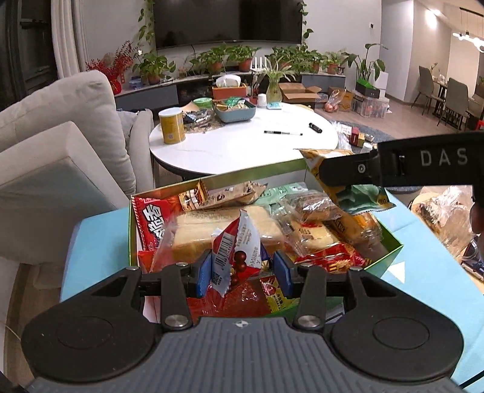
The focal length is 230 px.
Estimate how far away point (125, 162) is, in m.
0.466
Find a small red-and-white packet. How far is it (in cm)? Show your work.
Location: (236, 248)
Edges: (212, 252), (260, 253)
Apparent span = sqrt((260 - 212)^2 + (253 - 252)^2) = 48 px
True span: about 2.9 cm
Depth = focal length * true span / apparent span = 230 * 2.9 / 48 = 13.9 cm
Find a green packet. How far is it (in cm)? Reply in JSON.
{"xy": [353, 199], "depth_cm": 13.5}
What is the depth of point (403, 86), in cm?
282.2
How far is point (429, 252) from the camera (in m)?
0.264
